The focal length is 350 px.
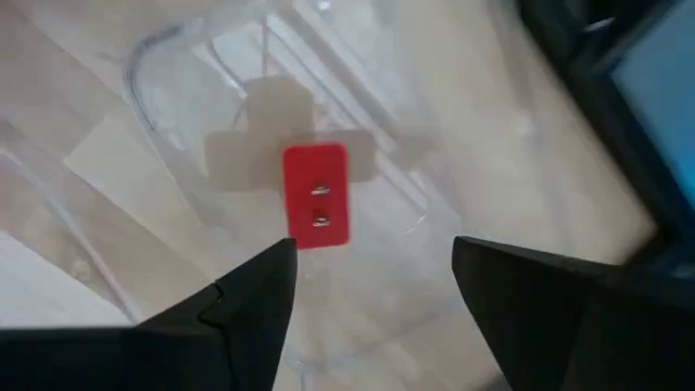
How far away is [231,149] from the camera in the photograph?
199mm

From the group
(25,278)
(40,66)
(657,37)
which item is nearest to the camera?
(40,66)

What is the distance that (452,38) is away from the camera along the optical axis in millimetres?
204

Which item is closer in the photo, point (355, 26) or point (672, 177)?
point (355, 26)

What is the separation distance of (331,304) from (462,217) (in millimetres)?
102

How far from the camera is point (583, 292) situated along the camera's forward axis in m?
0.062

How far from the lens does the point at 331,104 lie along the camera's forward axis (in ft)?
0.662

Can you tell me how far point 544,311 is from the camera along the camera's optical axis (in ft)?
0.218

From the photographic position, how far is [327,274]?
0.226 m

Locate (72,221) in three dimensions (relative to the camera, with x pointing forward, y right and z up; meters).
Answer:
(0.193, -0.151, -0.014)

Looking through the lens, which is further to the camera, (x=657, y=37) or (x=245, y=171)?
(x=657, y=37)

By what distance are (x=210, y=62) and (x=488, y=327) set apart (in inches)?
7.03

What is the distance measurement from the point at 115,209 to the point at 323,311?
0.137 m

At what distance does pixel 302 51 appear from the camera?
0.193 metres

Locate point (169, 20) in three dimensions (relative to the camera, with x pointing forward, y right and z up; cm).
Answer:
(17.9, -9.0, 8.9)

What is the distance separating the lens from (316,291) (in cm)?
22.7

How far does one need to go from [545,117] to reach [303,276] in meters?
0.185

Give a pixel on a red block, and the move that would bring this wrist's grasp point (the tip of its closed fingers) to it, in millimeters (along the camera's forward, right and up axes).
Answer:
[316, 196], offset (44, -23, 18)
